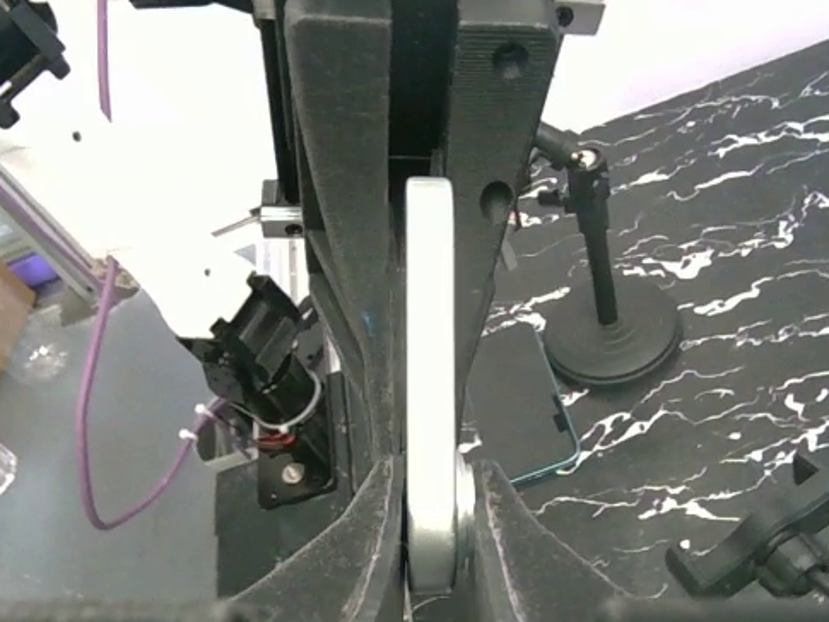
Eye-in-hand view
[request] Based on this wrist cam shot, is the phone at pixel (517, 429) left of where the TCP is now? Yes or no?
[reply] No
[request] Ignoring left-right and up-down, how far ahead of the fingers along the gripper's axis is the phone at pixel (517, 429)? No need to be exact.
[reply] Estimated 0.26m.
